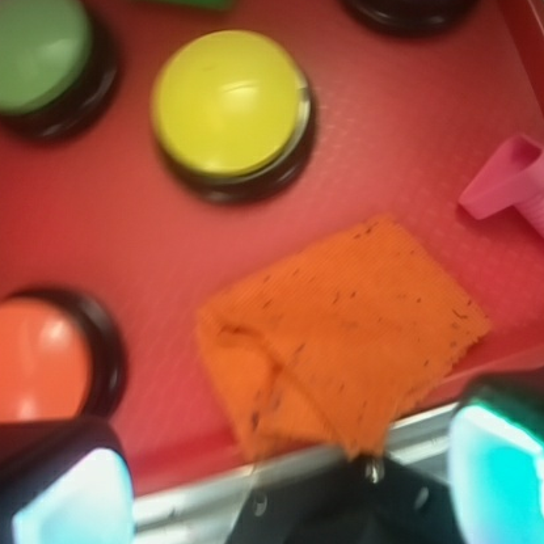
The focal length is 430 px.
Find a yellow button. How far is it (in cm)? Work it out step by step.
Location: (230, 95)
Edges: (185, 166), (269, 40)
Size in the image = sqrt((269 - 185)^2 + (166 - 40)^2) = 151 px
True size: about 7.2 cm
Distance from the camera = focal length * true size / size in the image = 430 * 7.2 / 151 = 20.5 cm
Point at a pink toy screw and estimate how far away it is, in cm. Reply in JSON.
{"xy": [521, 171], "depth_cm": 21.5}
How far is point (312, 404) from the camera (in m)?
0.187
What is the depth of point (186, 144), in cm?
20.1
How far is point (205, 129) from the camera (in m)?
0.201
